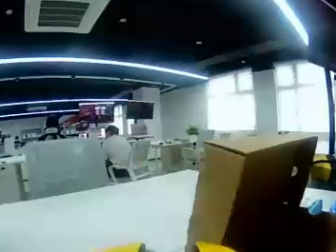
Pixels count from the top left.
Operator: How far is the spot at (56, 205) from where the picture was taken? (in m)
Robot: 0.62 meters
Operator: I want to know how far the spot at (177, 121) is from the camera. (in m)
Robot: 6.29 meters
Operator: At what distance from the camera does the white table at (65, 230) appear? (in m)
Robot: 0.44 meters
